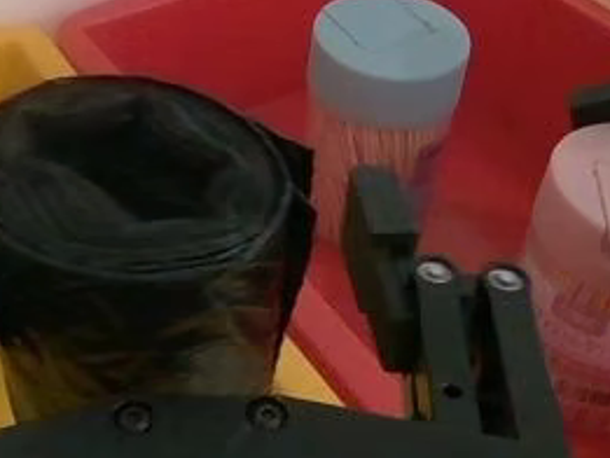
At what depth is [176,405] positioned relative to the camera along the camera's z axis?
0.127 m

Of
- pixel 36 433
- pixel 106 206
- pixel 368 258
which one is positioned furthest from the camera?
pixel 368 258

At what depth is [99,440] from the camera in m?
0.121

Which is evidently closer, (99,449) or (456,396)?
(99,449)

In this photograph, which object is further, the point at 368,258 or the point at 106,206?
the point at 368,258

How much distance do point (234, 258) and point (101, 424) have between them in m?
0.033

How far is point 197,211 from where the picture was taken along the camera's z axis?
146 mm

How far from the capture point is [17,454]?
118 millimetres

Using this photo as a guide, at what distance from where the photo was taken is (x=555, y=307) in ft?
0.909

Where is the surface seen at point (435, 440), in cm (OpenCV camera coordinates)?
(1.6, 2.7, 12.5)

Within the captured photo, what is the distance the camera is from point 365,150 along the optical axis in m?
0.315

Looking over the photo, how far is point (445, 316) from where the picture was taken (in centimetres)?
15.4

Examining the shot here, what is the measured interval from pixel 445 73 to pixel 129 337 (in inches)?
7.24

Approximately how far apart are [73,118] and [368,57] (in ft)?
0.543

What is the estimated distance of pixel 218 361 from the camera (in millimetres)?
151

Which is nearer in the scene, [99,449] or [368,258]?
[99,449]

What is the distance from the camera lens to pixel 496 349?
15.1 cm

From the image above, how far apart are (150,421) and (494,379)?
0.181 ft

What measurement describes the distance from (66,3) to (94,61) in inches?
1.37

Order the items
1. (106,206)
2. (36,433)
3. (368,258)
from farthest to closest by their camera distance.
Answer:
(368,258)
(106,206)
(36,433)

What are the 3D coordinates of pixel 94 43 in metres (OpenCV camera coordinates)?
(-0.075, -0.067, 0.321)

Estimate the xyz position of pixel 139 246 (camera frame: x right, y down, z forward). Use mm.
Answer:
(-25, 3, 139)

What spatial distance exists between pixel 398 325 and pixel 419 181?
0.583 feet
